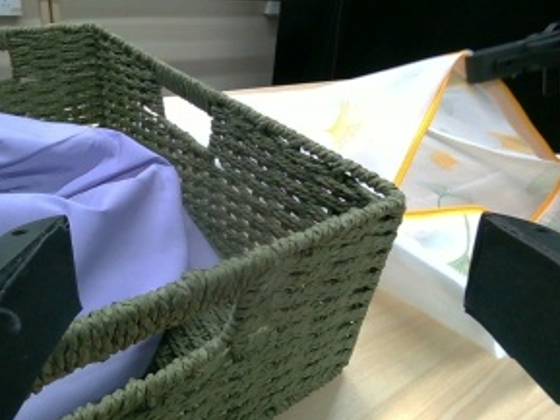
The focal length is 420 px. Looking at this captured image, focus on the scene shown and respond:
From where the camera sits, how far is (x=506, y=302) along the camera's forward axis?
0.295 feet

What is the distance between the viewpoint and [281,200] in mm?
247

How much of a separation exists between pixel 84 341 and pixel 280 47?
159.2 cm

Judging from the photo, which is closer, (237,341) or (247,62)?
(237,341)

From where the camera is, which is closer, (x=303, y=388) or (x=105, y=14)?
(x=303, y=388)

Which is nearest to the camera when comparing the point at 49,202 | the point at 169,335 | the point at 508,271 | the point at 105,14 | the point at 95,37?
the point at 508,271

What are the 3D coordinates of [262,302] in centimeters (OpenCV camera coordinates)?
(-0.7, 3.5, 15.9)

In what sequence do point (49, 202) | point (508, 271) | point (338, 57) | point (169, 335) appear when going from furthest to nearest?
point (338, 57) → point (169, 335) → point (49, 202) → point (508, 271)

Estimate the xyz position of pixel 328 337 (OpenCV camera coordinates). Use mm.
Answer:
(24, 65, 218)

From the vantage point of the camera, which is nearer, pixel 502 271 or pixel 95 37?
pixel 502 271

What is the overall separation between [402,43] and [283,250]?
147.0 centimetres

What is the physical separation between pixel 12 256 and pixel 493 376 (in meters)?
0.29

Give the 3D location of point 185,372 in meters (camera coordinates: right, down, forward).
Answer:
(-0.036, 0.061, 0.156)

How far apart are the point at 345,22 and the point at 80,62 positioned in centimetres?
138.0

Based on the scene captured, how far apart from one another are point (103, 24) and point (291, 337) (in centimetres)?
154.5

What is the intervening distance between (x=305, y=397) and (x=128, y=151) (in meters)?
0.19

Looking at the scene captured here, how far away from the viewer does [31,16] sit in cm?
120.7

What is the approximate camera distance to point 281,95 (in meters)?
0.68

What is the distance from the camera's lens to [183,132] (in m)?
0.32

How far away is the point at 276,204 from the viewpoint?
0.25 m

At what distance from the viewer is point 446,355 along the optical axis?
0.923 feet

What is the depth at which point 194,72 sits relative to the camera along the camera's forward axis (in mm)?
1752

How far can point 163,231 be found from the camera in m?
0.25
